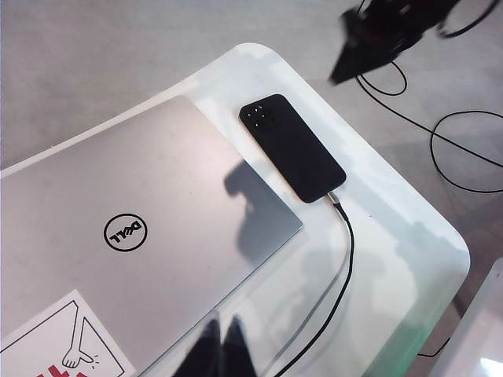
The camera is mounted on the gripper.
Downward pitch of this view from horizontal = 58 degrees
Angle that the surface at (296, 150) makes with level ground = 2 degrees
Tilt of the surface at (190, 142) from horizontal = 1 degree
